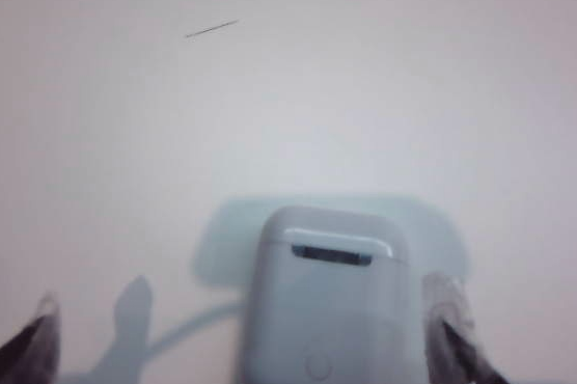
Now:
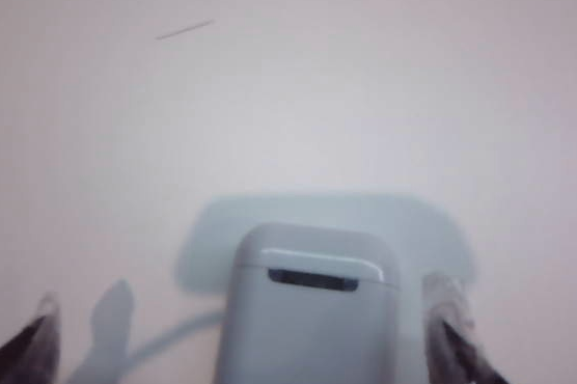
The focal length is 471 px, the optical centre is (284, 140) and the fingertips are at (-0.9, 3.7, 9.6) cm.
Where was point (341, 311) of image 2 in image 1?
[356, 284]
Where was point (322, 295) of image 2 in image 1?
[339, 269]
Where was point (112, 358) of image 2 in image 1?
[133, 349]
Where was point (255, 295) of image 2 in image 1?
[280, 269]
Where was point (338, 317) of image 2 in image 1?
[353, 289]
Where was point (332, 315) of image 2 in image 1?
[348, 288]
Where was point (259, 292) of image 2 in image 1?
[284, 266]
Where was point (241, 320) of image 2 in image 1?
[266, 293]
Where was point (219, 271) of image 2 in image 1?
[235, 265]
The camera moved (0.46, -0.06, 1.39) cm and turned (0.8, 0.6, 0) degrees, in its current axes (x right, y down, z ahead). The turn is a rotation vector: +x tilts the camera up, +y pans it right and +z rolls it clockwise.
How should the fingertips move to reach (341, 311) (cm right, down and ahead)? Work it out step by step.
Match in image 1: (356, 284)
Lens distortion: small
Corrected for the turn = (356, 284) rotated by (-0.8, -0.6, 0) degrees = (351, 291)
Shift in y = 291 - 311 = -20 px
Pixels from centre = 291 - 140 = 151 px
Depth = (focal length * move down - pixels from centre * move ahead) / shift = (471 * (-0.06) - 151 * 1.39) / (-20) = (-28.26 - 209.89) / (-20) = -238.15 / (-20) = 11.9 cm
Right of the camera = (x - centre x) * depth / focal length = (341 - 284) * 11.9 / 471 = 1.4 cm
Down from the camera = (y - centre y) * depth / focal length = (311 - 140) * 11.9 / 471 = 4.3 cm
From the fingertips = (right, down, depth) - fingertips = (1.4, 4.3, 11.9) - (-0.9, 3.7, 9.6) = (2.3, 0.6, 2.3) cm
Between the fingers? no
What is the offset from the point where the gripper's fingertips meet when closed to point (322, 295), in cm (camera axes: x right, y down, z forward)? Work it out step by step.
Match in image 1: (339, 269)
Lens distortion: small
Corrected for the turn = (339, 269) rotated by (-0.8, -0.6, 0) degrees = (334, 276)
Shift in y = 276 - 295 = -19 px
Pixels from centre = 276 - 140 = 136 px
Depth = (focal length * move down - pixels from centre * move ahead) / shift = (471 * (-0.06) - 136 * 1.39) / (-19) = (-28.26 - 189.04) / (-19) = -217.3 / (-19) = 11.4 cm
Right of the camera = (x - centre x) * depth / focal length = (322 - 284) * 11.4 / 471 = 0.9 cm
Down from the camera = (y - centre y) * depth / focal length = (295 - 140) * 11.4 / 471 = 3.8 cm
From the fingertips = (right, down, depth) - fingertips = (0.9, 3.8, 11.4) - (-0.9, 3.7, 9.6) = (1.8, 0.1, 1.8) cm
Between the fingers? no
